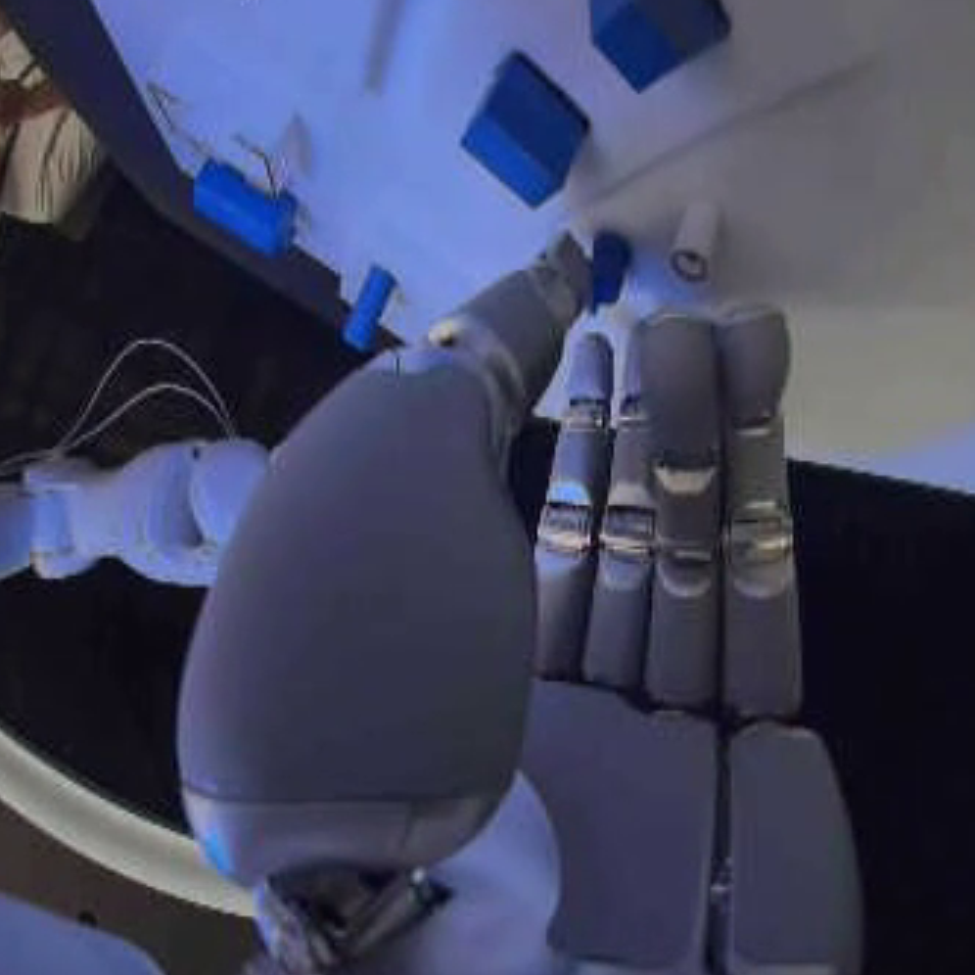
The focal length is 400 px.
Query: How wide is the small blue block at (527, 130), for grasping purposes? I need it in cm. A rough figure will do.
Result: Approx. 2 cm.
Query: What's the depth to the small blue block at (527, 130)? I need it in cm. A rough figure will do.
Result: Approx. 7 cm.
